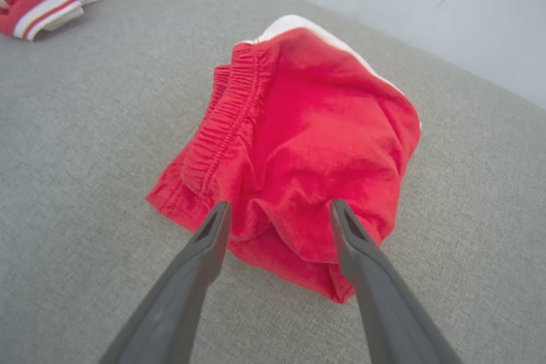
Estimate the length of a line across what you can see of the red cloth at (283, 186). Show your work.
True size ≈ 15.0 cm
Edge pixels: (244, 260), (355, 54)
Size in pixels = √((355 − 244)² + (260 − 54)²) = 234 px
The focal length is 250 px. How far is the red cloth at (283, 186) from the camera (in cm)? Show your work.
Depth = focal length × true size / size in pixels = 250 × 15.0 / 234 = 16.0 cm
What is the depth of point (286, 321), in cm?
15.3
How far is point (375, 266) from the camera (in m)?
0.08
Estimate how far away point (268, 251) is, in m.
0.15
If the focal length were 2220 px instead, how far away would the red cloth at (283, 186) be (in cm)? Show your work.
Depth = focal length × true size / size in pixels = 2220 × 15.0 / 234 = 142.3 cm
